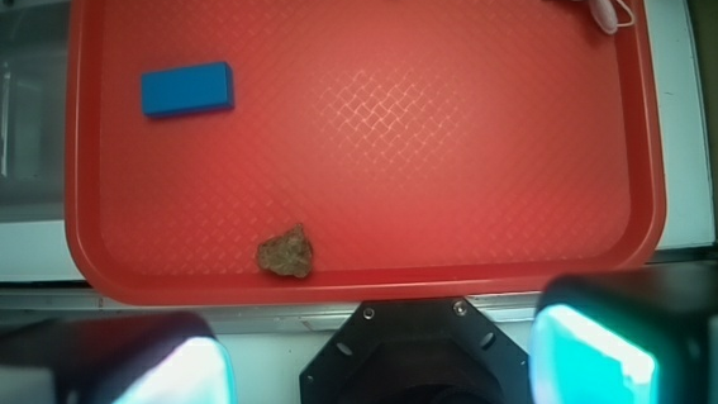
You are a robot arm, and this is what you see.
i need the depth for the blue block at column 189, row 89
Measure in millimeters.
Roughly 289 mm

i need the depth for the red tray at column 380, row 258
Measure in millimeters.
Roughly 288 mm

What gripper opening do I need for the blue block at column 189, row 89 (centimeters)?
Roughly 3 cm

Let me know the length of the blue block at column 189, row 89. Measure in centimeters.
Roughly 7 cm

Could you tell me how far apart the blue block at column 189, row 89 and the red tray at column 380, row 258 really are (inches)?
Roughly 7 in

